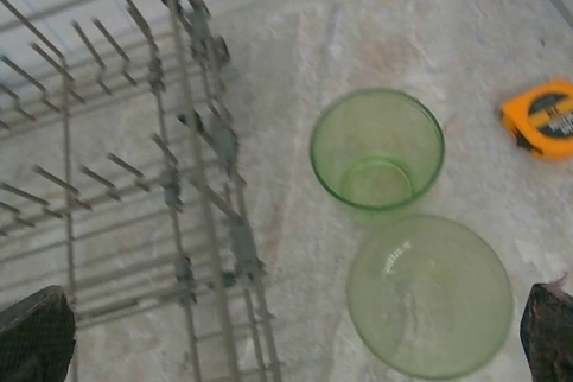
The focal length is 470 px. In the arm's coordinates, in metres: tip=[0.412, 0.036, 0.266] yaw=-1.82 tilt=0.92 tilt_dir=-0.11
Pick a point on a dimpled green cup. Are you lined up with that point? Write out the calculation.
Dimpled green cup: at (375, 150)
Spot straight below the gripper: (364, 350)
Gap right in the picture ~ 0.019 m
Gap up in the picture ~ 0.148 m
Picture right, in the arm's axes = (cos(yaw), sin(yaw)) = (cos(-1.82), sin(-1.82)) = (-0.247, -0.969)
Picture up, in the arm's axes = (-sin(yaw), cos(yaw)) = (0.969, -0.247)
Move = gap right * picture right + gap up * picture up = 0.019 * (-0.247, -0.969) + 0.148 * (0.969, -0.247) = (0.139, -0.055) m
Target = tip + move = (0.412, 0.036) + (0.139, -0.055) = (0.551, -0.019) m
Distance to move = sqrt(0.139**2 + (-0.055)**2) = 0.149 m
Lined up (within 0.02 m)? 0.149 >= 0.02, so no
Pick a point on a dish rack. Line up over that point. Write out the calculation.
Dish rack: at (193, 280)
Spot straight below the gripper: (364, 350)
Gap right in the picture ~ -0.116 m
Gap up in the picture ~ 0.046 m
Picture right, in the arm's axes = (cos(yaw), sin(yaw)) = (cos(-1.82), sin(-1.82)) = (-0.247, -0.969)
Picture up, in the arm's axes = (-sin(yaw), cos(yaw)) = (0.969, -0.247)
Move = gap right * picture right + gap up * picture up = -0.116 * (-0.247, -0.969) + 0.046 * (0.969, -0.247) = (0.073, 0.101) m
Target = tip + move = (0.412, 0.036) + (0.073, 0.101) = (0.485, 0.137) m
Distance to move = sqrt(0.073**2 + 0.101**2) = 0.125 m
Lined up before moving (within 0.02 m)? 0.125 >= 0.02, so no
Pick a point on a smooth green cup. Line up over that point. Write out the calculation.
Smooth green cup: at (399, 277)
Spot straight below the gripper: (364, 350)
Gap right in the picture ~ 0.028 m
Gap up in the picture ~ 0.048 m
Picture right, in the arm's axes = (cos(yaw), sin(yaw)) = (cos(-1.82), sin(-1.82)) = (-0.247, -0.969)
Picture up, in the arm's axes = (-sin(yaw), cos(yaw)) = (0.969, -0.247)
Move = gap right * picture right + gap up * picture up = 0.028 * (-0.247, -0.969) + 0.048 * (0.969, -0.247) = (0.040, -0.039) m
Target = tip + move = (0.412, 0.036) + (0.040, -0.039) = (0.452, -0.003) m
Distance to move = sqrt(0.040**2 + (-0.039)**2) = 0.056 m
Lined up before moving (within 0.02 m)? 0.056 >= 0.02, so no
